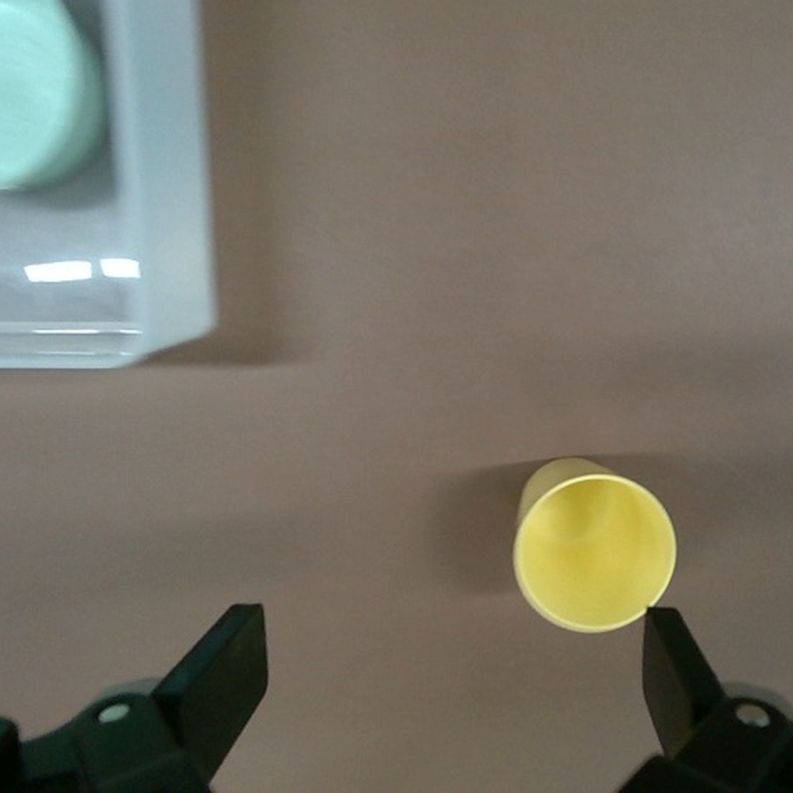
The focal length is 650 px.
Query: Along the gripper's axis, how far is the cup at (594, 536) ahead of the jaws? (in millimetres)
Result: 213 mm.
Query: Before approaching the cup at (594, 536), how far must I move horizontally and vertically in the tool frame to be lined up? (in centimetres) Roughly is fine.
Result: 7 cm to the right; 4 cm down.
